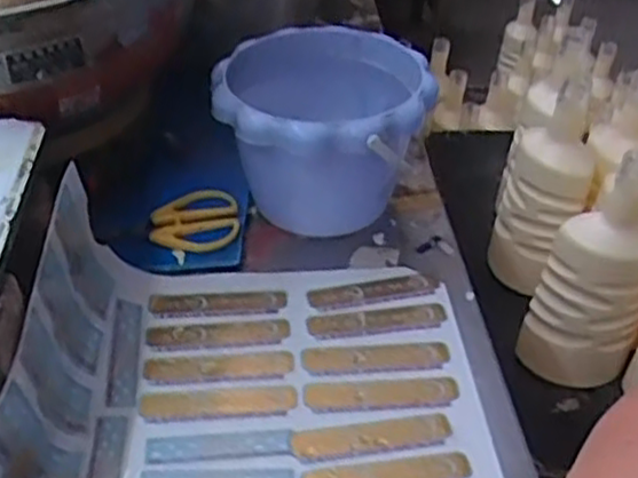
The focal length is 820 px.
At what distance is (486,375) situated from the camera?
1.676ft

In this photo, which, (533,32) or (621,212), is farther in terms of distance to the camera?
(533,32)

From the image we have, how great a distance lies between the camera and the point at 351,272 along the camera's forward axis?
0.580m

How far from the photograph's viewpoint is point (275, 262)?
0.588 m

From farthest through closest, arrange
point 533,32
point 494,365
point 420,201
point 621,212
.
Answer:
point 533,32 > point 621,212 > point 420,201 > point 494,365

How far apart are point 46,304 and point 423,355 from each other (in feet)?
0.760

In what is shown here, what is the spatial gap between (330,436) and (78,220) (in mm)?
203

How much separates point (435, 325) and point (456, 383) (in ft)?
0.169

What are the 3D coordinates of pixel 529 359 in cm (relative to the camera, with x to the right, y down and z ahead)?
(22.2, 12.7, 86.5)

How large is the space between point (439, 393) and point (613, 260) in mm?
311

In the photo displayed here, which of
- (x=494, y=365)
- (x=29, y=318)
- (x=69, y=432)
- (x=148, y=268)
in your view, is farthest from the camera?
(x=148, y=268)

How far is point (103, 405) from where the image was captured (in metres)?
0.488

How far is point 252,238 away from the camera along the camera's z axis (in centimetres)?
60.1

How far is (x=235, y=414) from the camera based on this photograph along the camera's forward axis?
486 millimetres

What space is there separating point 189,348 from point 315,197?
0.151m

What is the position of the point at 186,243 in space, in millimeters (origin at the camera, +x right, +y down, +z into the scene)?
(-96, 3, 590)

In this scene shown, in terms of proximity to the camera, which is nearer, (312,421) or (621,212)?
(312,421)

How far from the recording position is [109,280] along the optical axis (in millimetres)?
539

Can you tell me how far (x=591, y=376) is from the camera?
2.722 feet

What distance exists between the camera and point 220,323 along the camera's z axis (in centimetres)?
54.3

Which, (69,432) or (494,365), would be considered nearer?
(69,432)

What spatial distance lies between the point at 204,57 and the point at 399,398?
0.423 metres

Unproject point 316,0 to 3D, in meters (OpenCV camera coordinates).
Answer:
(-0.002, -0.247, 0.845)
